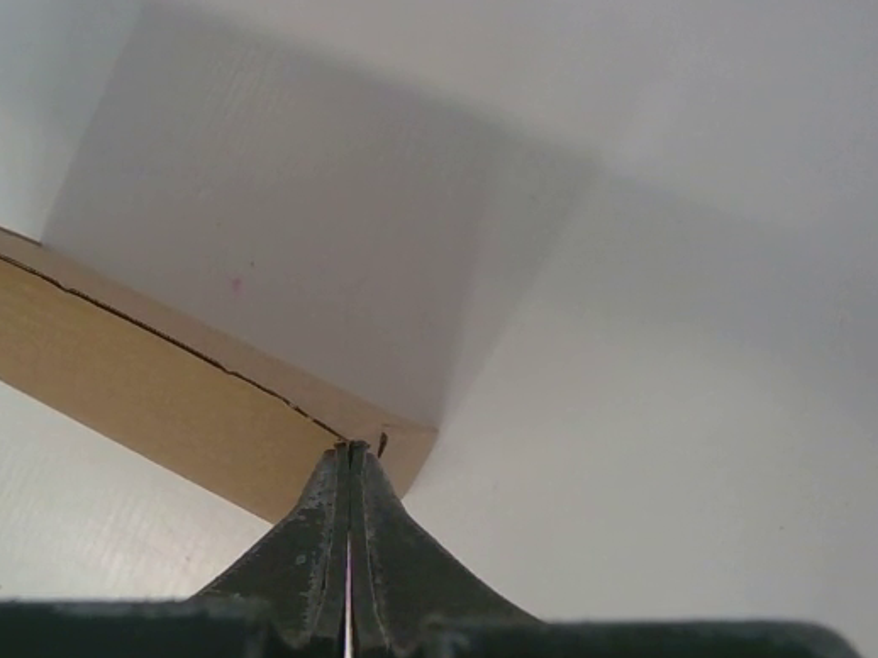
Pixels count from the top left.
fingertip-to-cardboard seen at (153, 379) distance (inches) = 2.4
